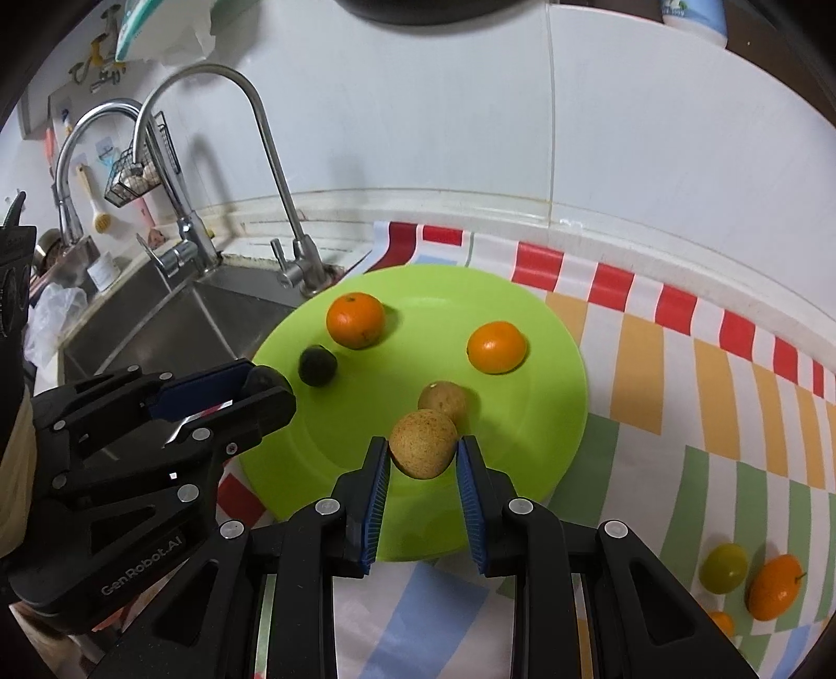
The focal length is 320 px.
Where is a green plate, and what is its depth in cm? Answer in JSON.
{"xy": [526, 418], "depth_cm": 16.8}
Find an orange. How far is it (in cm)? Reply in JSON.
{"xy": [497, 347], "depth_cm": 18.3}
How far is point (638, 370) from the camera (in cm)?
19.0
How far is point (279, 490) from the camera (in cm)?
14.9
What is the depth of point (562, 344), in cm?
19.0
